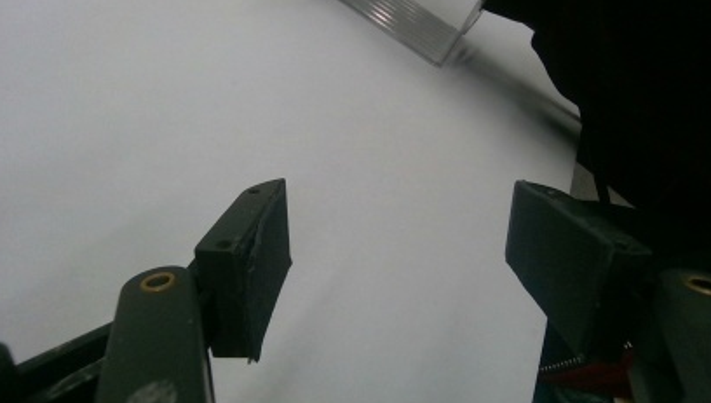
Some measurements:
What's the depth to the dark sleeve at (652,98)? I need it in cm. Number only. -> 30.1
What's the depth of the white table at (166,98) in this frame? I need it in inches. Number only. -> 8.7
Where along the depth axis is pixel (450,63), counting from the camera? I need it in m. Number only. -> 0.366
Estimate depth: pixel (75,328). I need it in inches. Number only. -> 5.7
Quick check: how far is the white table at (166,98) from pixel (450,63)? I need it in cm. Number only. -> 26.0
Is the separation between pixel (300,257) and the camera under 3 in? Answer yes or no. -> No.
